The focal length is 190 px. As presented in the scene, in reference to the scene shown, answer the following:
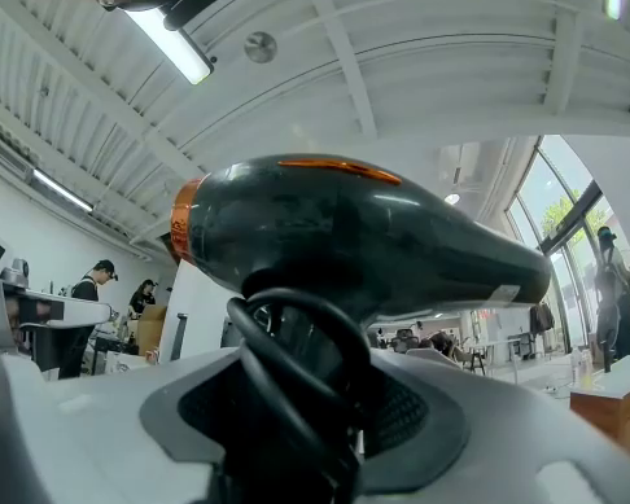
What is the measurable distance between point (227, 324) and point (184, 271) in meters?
0.98

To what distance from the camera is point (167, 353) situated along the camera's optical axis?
1.63 m

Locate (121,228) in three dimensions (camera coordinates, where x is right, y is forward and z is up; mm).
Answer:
(-3996, 2959, 487)

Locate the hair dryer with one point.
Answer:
(366,239)

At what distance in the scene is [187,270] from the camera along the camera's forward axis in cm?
202.9

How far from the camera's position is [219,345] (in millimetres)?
1456

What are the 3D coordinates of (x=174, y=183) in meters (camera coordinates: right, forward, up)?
(-1.816, 2.103, 0.901)

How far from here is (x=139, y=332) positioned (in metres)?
1.68

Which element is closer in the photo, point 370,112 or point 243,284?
point 243,284

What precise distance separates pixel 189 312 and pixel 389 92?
242.2cm

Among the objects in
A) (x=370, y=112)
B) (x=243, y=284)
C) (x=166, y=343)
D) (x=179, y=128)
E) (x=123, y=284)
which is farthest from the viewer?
(x=123, y=284)

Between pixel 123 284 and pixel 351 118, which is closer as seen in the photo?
pixel 351 118

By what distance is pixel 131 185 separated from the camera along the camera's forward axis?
2045 millimetres

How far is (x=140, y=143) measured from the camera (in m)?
1.42

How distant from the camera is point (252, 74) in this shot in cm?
114.2

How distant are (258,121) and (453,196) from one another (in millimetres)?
6069

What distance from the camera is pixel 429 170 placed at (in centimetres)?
485.1

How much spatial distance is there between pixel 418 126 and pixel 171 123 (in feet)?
7.42
